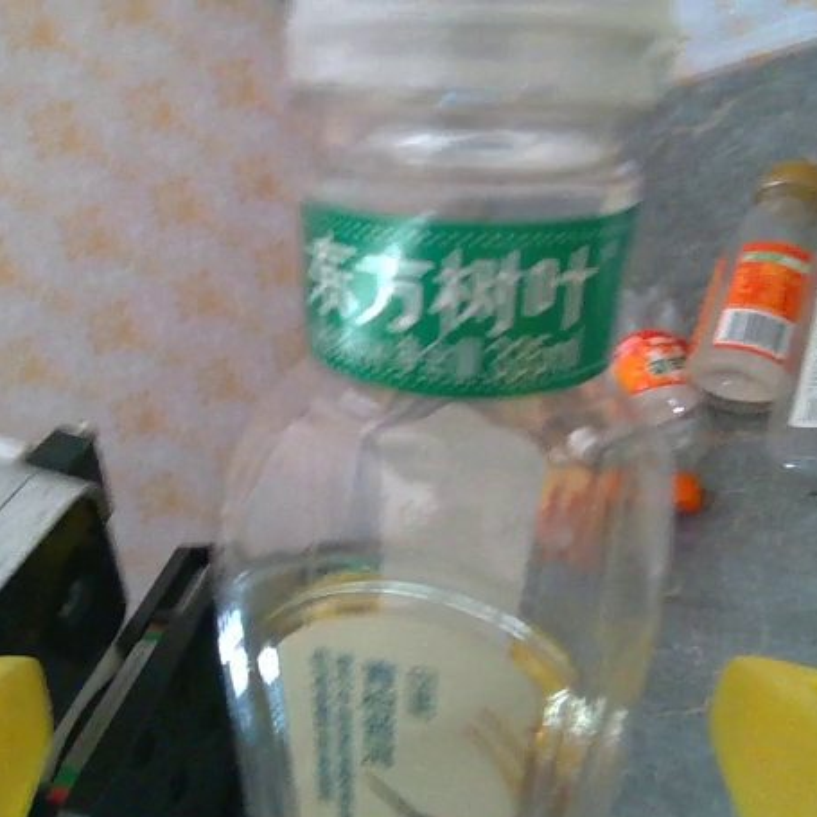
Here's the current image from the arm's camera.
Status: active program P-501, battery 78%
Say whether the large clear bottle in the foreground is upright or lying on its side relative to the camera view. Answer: upright in the view
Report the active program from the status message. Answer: The active program is P-501.
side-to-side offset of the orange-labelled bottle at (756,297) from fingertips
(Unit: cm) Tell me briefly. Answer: About 21.5 cm right.
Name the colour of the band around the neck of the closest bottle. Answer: green with white writing
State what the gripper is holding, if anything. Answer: The yellow gripper tips are apart on either side of the view, and they don't appear to be holding anything.
